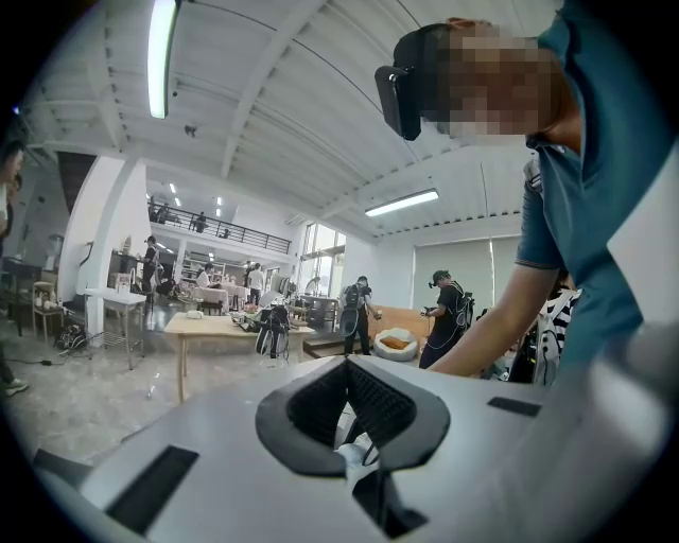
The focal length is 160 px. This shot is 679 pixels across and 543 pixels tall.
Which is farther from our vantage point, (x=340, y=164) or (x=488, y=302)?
(x=488, y=302)

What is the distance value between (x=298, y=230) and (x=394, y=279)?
3.413 meters

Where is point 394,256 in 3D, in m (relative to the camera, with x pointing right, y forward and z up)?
(1.368, 3.919, 0.425)

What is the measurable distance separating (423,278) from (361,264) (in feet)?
5.939

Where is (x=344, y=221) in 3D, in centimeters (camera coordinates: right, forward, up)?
(9.7, 353.1, 117.7)

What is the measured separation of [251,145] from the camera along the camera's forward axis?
155.8 centimetres

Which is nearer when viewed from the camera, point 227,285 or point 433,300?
point 433,300

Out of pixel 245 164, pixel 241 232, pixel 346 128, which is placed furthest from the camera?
pixel 241 232

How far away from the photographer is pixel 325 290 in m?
4.794

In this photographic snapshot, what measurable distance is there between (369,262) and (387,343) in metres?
2.195

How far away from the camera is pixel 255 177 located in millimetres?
2204

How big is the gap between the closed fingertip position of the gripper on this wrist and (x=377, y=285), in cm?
420.8

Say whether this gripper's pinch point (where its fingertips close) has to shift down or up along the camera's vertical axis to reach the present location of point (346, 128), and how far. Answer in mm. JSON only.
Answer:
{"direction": "up", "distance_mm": 1563}

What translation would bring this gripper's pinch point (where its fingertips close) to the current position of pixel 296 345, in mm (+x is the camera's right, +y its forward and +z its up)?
(-483, 1524, -740)

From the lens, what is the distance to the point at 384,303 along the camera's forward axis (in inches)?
156.62

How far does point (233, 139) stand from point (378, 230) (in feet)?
11.349

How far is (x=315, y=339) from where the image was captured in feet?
10.149

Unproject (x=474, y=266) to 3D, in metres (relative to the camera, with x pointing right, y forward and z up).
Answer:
(2.702, 2.660, 0.124)

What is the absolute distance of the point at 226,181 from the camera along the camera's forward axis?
195.1 cm

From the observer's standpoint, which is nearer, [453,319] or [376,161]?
[453,319]

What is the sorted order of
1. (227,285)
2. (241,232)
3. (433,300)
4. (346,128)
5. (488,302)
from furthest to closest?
(241,232) > (227,285) > (433,300) > (488,302) > (346,128)

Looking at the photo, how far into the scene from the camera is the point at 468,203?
2175 millimetres

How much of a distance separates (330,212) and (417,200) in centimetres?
154.6

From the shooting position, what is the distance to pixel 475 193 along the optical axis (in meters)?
1.890

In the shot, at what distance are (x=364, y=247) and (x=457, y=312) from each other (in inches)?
136.26

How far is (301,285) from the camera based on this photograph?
5069mm

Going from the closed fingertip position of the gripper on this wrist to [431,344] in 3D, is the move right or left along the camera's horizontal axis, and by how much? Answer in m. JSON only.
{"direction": "right", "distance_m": 0.960}
